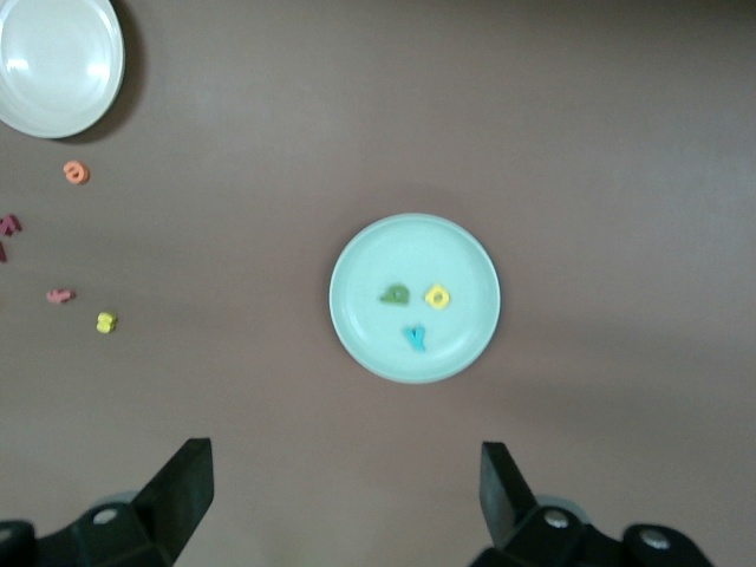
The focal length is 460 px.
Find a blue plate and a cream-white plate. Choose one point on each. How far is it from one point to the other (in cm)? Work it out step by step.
Blue plate: at (416, 295), depth ≈ 55.1 cm
Cream-white plate: at (62, 46), depth ≈ 53.5 cm
Offset across the image ≈ 51.3 cm
Depth offset = 55.1 − 53.5 = 1.6 cm
Total distance = √(offset across the image² + depth offset²) = √(51.3² + 1.6²) = 51.3 cm
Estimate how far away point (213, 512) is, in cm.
64.4
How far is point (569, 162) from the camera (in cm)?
51.1
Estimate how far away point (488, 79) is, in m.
0.504
